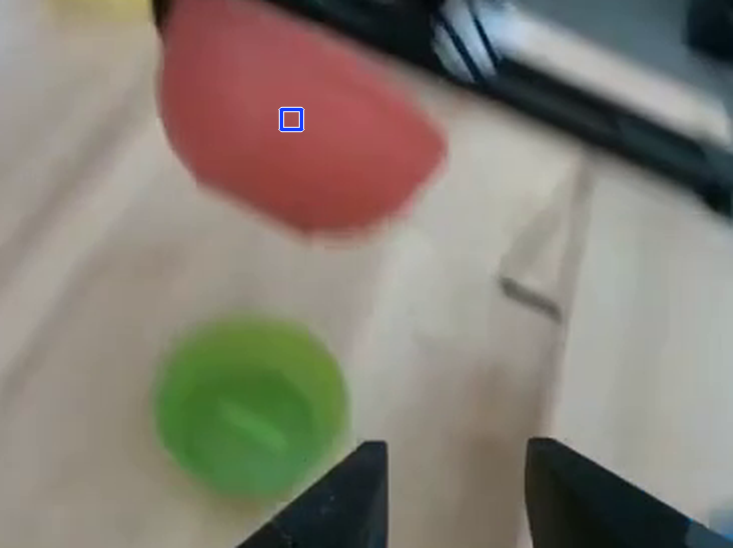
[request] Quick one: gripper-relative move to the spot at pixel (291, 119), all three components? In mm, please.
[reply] Left by 51 millimeters, up by 54 millimeters, forward by 194 millimeters
